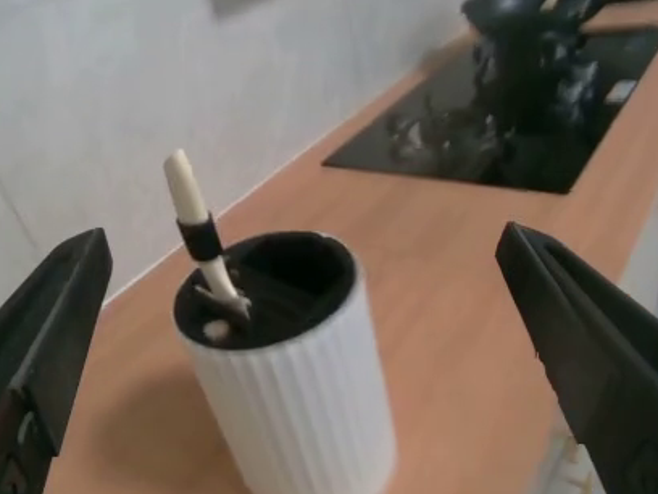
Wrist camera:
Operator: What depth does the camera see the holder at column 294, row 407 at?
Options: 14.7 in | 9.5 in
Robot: 14.7 in
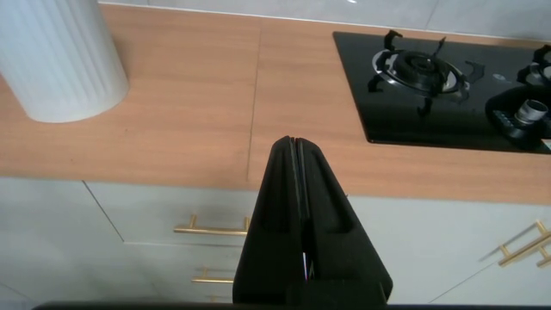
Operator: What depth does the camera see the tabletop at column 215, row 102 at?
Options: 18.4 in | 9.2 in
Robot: 18.4 in
